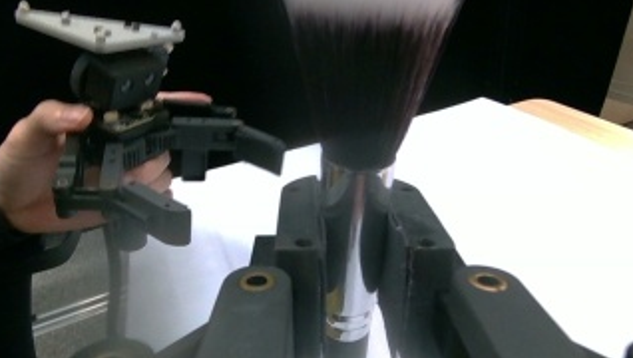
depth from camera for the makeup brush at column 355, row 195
Approximately 0.081 m.
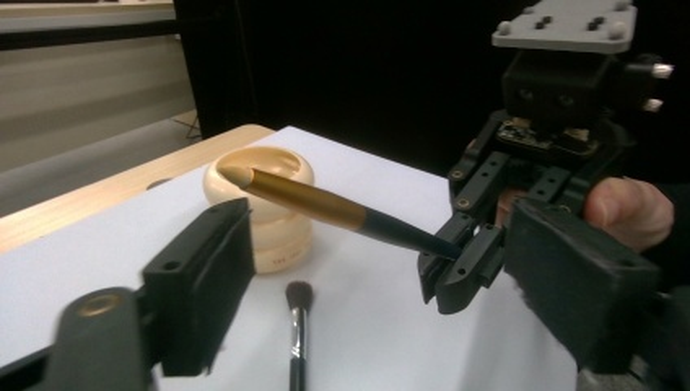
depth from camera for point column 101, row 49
Approximately 1.314 m.
